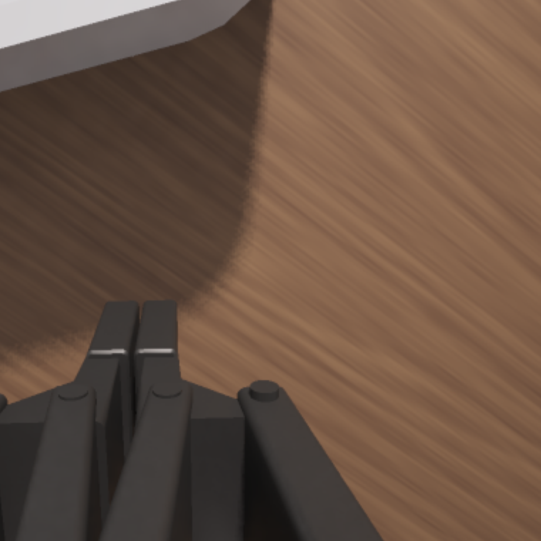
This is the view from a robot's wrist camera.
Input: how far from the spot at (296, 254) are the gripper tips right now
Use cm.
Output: 6.8 cm.
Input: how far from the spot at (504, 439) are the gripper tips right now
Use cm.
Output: 13.8 cm.
